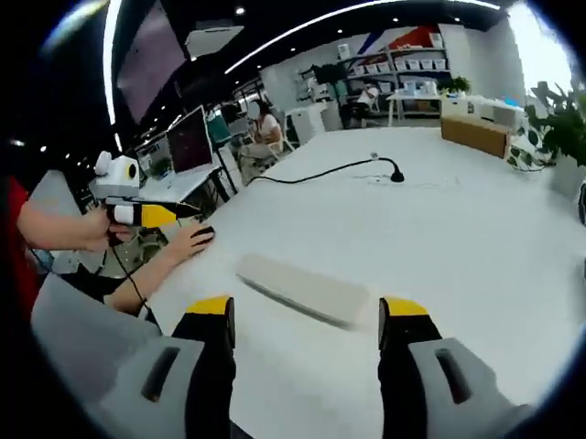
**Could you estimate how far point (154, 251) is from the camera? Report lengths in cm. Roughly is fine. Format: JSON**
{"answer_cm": 210}

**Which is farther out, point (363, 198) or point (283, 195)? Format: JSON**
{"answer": "point (283, 195)"}

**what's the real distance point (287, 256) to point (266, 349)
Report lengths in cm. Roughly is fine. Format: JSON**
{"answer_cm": 18}

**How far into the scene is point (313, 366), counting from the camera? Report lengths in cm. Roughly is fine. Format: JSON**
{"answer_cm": 18}

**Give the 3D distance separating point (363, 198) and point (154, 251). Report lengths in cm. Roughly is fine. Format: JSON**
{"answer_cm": 285}

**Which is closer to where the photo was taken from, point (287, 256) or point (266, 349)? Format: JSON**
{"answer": "point (266, 349)"}

